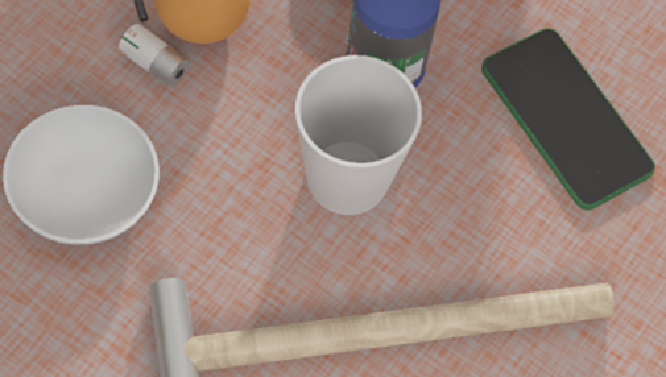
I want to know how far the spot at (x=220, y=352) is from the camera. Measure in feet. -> 4.0ft.
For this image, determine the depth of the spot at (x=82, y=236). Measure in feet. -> 4.2ft.
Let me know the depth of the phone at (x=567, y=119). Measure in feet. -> 4.4ft.
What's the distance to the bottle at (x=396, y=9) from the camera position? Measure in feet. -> 4.1ft.
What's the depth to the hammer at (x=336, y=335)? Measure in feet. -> 4.1ft.
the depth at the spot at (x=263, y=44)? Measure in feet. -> 4.5ft.
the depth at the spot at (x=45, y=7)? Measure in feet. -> 4.5ft.
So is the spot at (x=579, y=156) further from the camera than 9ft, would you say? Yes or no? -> No.
